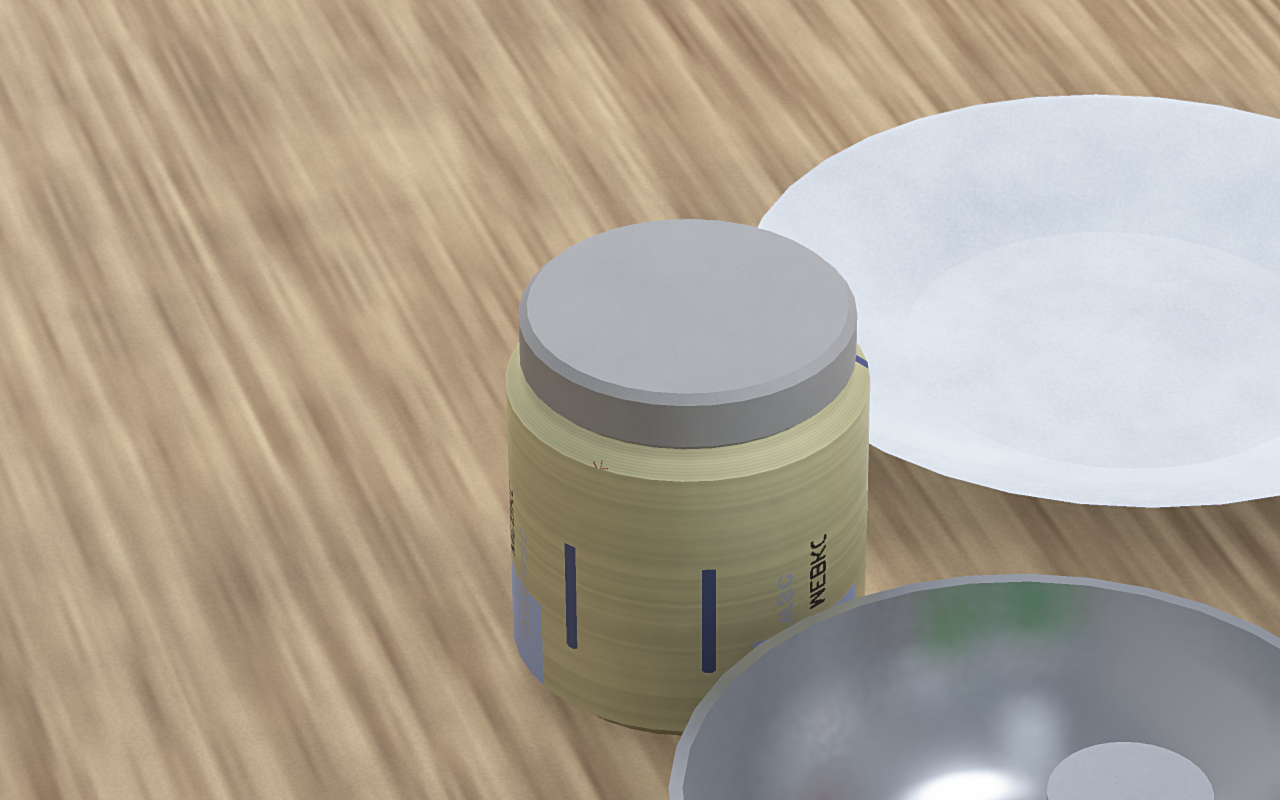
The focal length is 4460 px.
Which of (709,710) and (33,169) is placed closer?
(709,710)

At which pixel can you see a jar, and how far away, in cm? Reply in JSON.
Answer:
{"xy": [680, 461], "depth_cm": 99.0}

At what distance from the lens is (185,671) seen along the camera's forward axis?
3.475ft

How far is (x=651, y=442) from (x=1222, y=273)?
0.260m

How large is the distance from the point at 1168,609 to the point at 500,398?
0.726ft

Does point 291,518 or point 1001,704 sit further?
point 291,518

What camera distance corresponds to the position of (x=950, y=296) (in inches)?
46.67

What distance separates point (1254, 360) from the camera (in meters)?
1.159

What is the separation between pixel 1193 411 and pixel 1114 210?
94mm

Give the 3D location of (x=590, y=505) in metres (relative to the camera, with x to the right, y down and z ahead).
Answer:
(-0.011, 0.024, 1.001)

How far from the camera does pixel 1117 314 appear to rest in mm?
1177

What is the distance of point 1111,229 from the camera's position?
1.212 m

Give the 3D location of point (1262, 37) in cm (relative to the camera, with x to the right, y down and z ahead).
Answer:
(18.3, -10.6, 130.8)

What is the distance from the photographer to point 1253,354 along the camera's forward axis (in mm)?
1161

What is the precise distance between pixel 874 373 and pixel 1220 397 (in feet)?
0.292

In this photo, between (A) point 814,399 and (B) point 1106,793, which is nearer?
(B) point 1106,793

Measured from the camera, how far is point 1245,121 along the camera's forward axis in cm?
122.5

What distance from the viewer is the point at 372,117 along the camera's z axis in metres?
1.274
